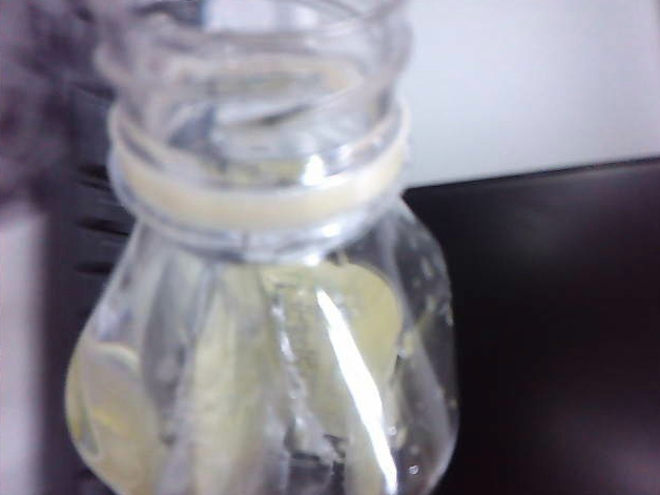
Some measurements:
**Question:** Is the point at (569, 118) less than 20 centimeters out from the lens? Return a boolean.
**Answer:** False

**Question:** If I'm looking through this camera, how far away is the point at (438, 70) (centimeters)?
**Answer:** Approx. 34.3 centimeters.

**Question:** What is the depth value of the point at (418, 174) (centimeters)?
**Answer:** Approx. 33.7 centimeters.

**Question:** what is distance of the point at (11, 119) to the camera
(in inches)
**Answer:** Approx. 7.8 inches.

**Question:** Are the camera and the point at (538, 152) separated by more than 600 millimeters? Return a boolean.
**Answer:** False

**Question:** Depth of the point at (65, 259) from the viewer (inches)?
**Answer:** Approx. 8.0 inches.

